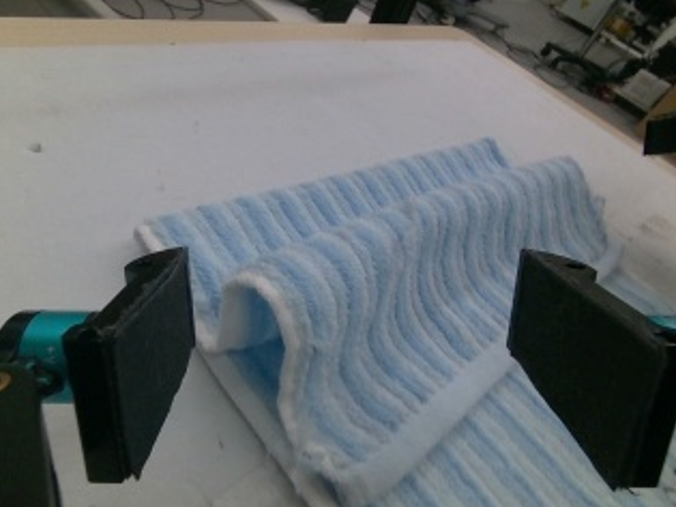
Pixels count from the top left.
[INFO] depth reading for point (234,76): 31.6 cm
[INFO] further back: point (262,383) or the towel @ (408,288): the towel @ (408,288)
[INFO] depth reading for point (170,482): 13.3 cm
[INFO] est. distance point (595,80) to the towel @ (408,288): 361.5 cm
[INFO] farther object (point (219,233) | point (571,89)): point (571,89)
[INFO] distance point (234,76) to point (219,233): 16.9 cm
[INFO] farther from lens, point (451,439) or point (595,80): point (595,80)
